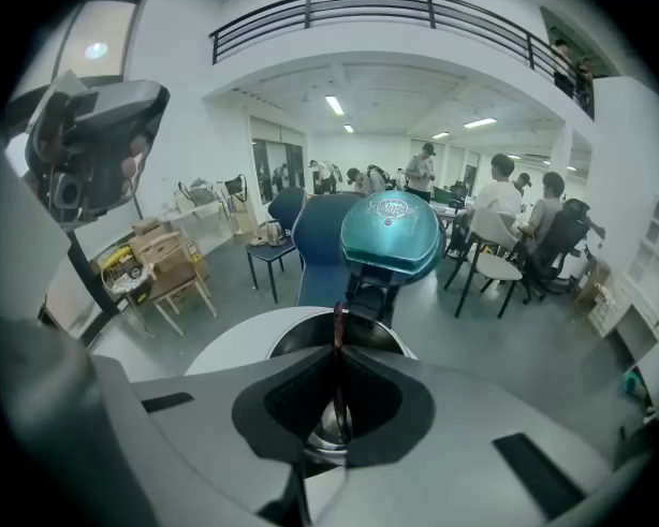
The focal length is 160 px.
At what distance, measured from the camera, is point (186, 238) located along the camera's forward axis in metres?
1.463

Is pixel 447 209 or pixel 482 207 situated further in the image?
pixel 447 209

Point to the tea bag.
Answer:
[338, 330]

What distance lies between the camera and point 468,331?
1025 mm

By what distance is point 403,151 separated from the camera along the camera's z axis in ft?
15.879

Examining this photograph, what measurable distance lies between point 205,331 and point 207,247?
66.66 inches

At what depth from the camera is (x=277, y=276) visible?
5.704 ft

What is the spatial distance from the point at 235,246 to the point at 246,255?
18.84 inches

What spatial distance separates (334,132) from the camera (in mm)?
4881

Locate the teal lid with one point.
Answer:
[391, 236]

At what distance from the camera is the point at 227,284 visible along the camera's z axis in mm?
1674

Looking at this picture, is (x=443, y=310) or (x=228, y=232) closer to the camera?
(x=443, y=310)

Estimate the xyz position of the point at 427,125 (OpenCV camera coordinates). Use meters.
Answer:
(2.966, -4.289, 3.648)

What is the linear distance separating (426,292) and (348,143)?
227.74 inches

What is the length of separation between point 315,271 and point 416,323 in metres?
0.911

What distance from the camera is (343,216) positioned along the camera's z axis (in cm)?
88.8

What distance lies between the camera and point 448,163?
5.206 metres

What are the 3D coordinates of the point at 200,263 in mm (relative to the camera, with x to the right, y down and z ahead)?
(-1493, -6, 1613)

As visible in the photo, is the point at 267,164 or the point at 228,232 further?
the point at 267,164
